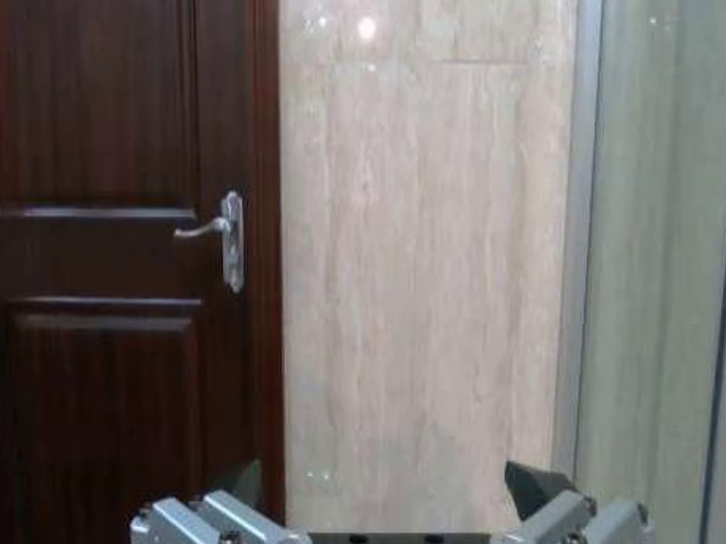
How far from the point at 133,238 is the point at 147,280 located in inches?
2.77

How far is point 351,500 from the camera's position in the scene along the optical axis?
0.973 m

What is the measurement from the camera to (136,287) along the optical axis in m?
1.059

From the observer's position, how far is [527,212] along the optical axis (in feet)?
2.994

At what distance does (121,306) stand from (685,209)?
99.6cm

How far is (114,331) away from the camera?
1.069 m

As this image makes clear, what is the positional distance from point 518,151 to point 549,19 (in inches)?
6.62

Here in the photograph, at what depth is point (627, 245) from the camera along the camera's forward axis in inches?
29.28

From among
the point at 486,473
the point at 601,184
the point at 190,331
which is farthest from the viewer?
the point at 190,331

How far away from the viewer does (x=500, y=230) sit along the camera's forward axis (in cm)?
91.7

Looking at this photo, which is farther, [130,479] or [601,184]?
[130,479]

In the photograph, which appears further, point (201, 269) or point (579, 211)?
point (201, 269)

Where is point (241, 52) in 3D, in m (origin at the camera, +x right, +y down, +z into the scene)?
(-0.234, -0.315, 1.005)

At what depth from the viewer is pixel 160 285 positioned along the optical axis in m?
1.056

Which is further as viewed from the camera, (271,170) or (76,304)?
(76,304)

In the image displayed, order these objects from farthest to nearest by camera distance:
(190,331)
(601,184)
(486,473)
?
(190,331) → (486,473) → (601,184)

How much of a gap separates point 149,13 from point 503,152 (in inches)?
27.59

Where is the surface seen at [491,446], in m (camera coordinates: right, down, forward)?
(0.238, 0.244, 0.952)

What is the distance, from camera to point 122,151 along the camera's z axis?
1.037 m

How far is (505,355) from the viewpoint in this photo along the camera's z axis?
3.070 ft

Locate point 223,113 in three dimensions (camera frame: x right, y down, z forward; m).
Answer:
(-0.273, -0.232, 1.018)

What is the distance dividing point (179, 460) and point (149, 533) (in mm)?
1039

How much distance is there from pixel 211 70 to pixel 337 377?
0.508 metres
